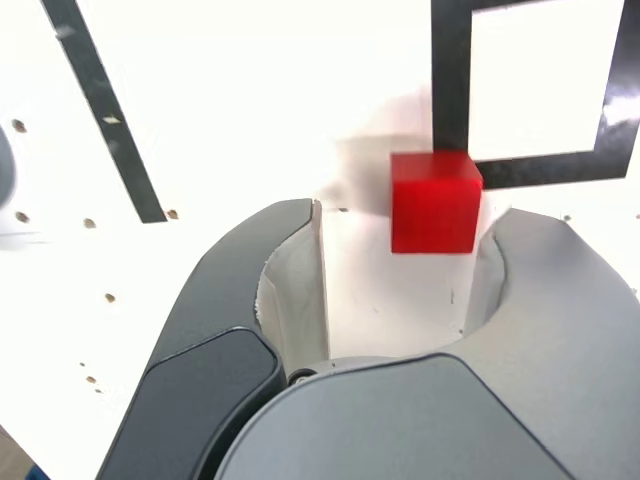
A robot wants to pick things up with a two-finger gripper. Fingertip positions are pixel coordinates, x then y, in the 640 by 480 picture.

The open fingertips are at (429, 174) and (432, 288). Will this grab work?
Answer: No

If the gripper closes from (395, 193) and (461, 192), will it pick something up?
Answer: No

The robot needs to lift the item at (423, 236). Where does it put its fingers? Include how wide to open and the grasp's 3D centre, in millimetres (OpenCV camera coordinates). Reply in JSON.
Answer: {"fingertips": [[369, 193], [489, 191]], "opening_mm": 62, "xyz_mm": [59, -26, 209]}

